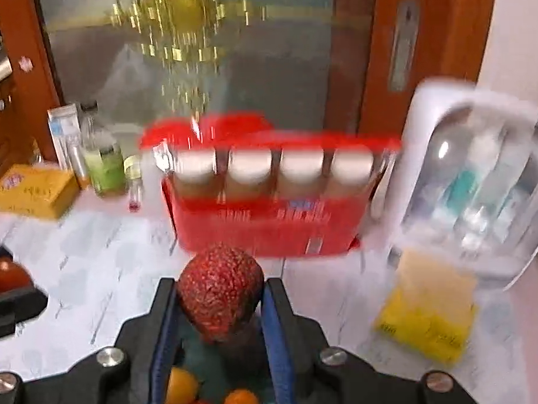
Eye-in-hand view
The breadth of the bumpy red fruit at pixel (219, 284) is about 0.026 m.
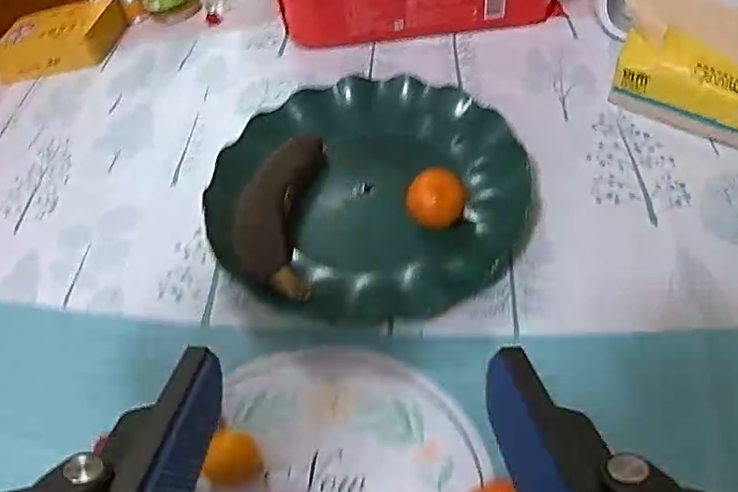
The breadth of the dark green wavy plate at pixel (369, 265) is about 0.238 m.
